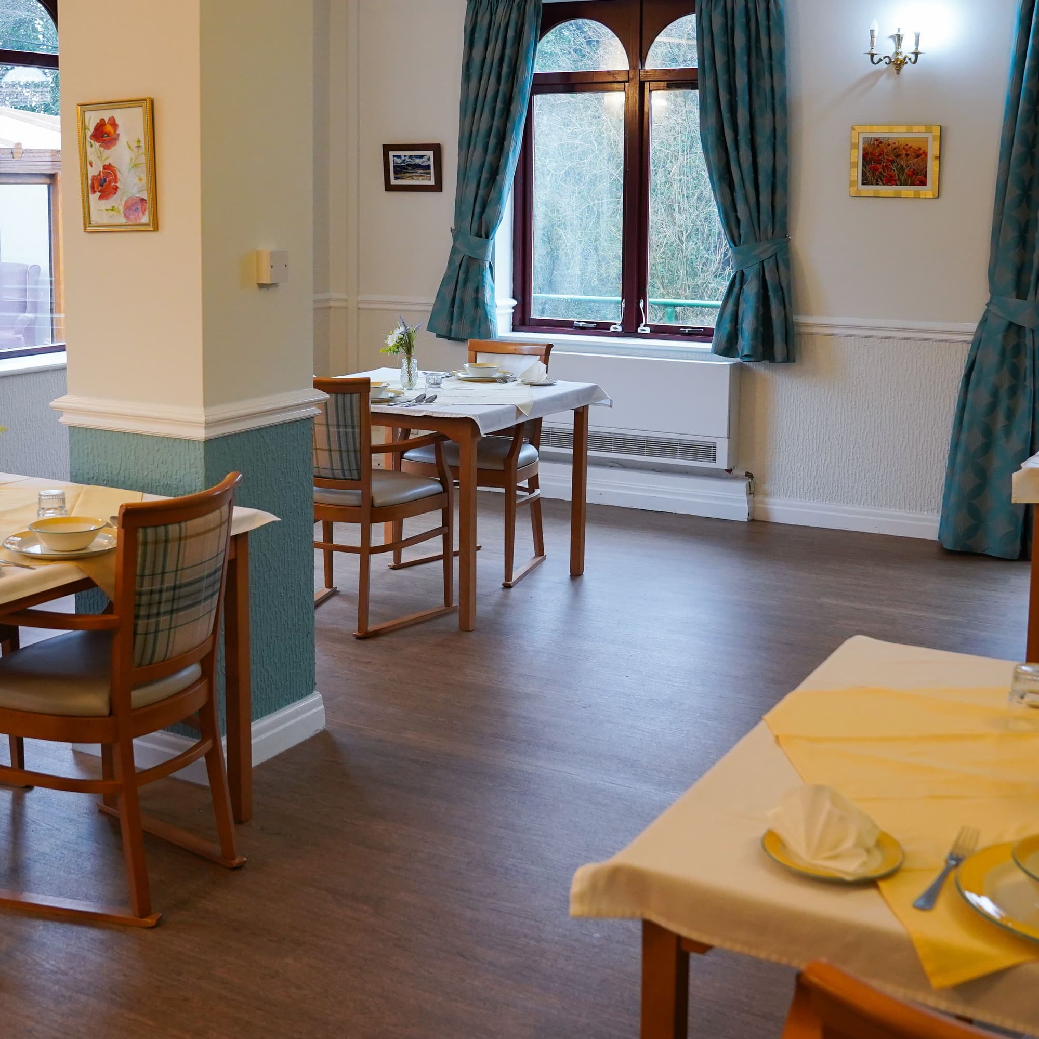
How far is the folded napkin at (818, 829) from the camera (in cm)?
168.9
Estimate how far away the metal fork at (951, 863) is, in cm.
168.9
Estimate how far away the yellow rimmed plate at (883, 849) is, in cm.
166.9
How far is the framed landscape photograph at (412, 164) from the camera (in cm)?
770.3
